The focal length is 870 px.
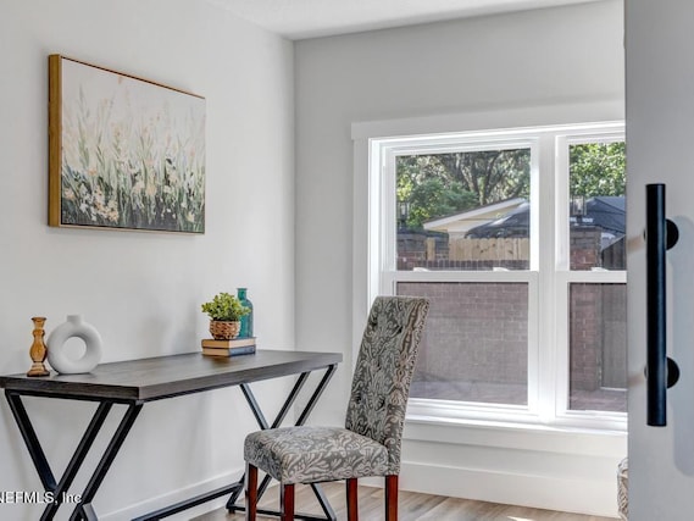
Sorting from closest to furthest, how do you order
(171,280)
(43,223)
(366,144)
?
(43,223), (171,280), (366,144)

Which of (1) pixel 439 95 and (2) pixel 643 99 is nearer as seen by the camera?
(2) pixel 643 99

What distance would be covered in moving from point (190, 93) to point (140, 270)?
0.89 m

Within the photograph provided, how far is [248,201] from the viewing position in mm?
4496

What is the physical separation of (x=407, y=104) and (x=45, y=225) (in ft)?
6.84

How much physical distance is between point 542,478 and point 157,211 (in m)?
2.24

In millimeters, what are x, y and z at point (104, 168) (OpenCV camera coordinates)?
(-974, -367, 3470)

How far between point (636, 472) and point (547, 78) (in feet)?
10.2

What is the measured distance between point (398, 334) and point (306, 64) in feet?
6.64

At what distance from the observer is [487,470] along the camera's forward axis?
4388 mm

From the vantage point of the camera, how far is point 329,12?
4.35 m

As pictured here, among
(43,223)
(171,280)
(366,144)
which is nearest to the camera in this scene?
(43,223)

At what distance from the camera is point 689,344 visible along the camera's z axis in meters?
1.42

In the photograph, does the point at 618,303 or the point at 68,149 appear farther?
the point at 618,303

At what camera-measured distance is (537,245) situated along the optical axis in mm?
4408

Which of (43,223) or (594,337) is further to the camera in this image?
(594,337)

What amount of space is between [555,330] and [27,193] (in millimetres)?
2556

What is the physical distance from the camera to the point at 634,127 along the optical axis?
1473 mm

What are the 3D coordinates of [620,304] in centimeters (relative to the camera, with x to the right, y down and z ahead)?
(132, 21, 421)

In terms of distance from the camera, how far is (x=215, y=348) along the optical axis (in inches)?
151

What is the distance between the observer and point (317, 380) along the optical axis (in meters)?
4.80

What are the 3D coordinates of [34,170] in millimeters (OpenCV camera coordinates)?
(-1159, -335, 3205)

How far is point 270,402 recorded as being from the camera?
4693mm
